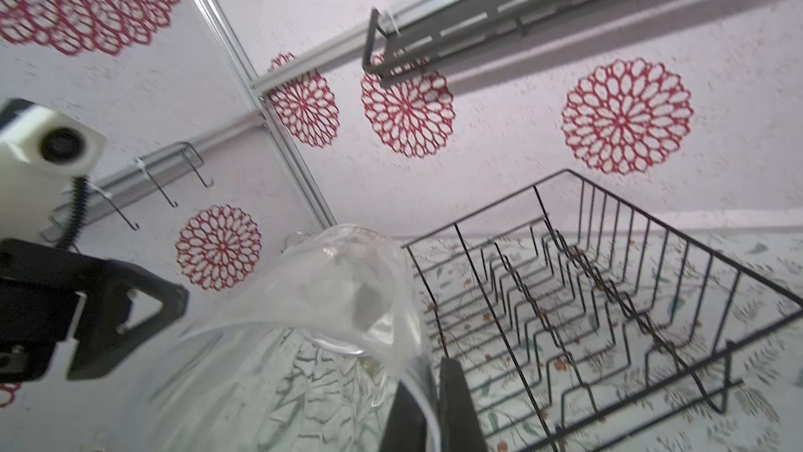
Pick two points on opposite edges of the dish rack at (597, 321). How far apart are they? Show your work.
Physical span ~ 36.4 cm
Edge pixels: (546, 177), (663, 419)
Span in the image = sqrt((663 - 546)**2 + (419 - 177)**2) = 269 px
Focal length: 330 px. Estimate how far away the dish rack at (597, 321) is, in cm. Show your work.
Distance from the camera = focal length * physical span / span in the image = 330 * 36.4 / 269 = 44.7 cm
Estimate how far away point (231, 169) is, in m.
0.757
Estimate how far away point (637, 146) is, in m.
0.511
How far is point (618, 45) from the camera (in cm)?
45.8
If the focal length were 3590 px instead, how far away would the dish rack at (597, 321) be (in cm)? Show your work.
Distance from the camera = focal length * physical span / span in the image = 3590 * 36.4 / 269 = 485.8 cm
